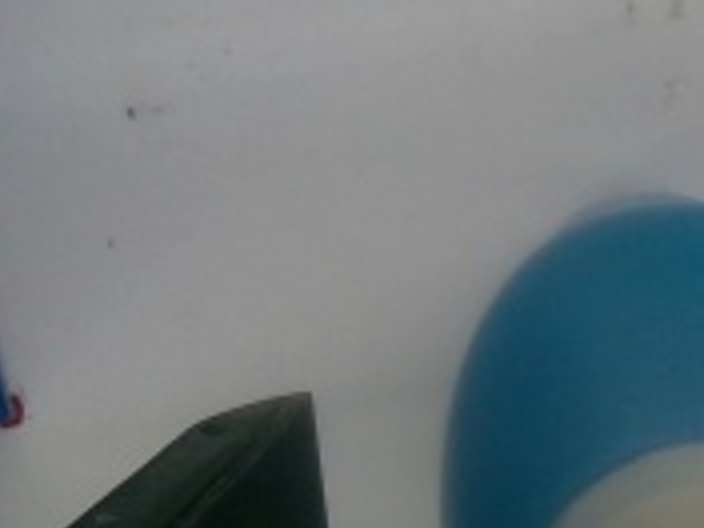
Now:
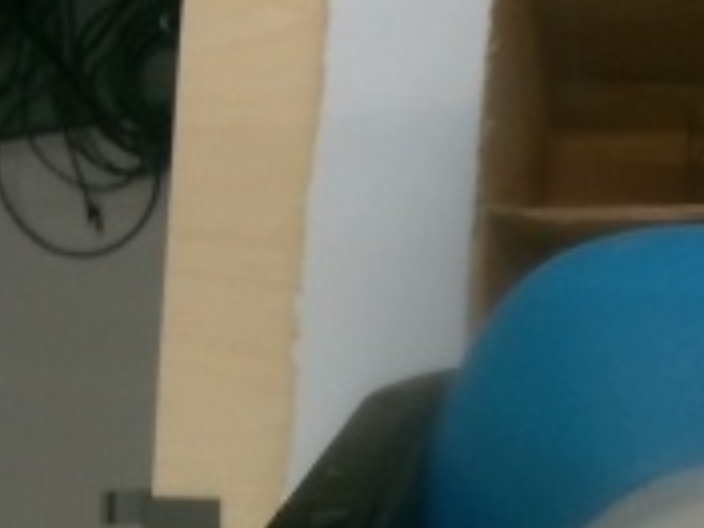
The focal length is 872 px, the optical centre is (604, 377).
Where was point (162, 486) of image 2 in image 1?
out of view
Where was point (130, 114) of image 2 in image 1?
out of view
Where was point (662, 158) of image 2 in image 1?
out of view
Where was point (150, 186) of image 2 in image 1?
out of view
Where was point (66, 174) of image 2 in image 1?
out of view
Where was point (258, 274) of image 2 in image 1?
out of view
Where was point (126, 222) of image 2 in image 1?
out of view
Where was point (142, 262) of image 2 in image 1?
out of view
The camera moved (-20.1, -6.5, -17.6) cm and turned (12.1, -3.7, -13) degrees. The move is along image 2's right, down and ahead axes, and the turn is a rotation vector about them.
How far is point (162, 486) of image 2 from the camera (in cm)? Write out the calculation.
In image 1: out of view, so can't triangulate
Depth ≈ 47.7 cm
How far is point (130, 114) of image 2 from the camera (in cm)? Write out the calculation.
In image 1: out of view, so can't triangulate
Depth ≈ 116.1 cm
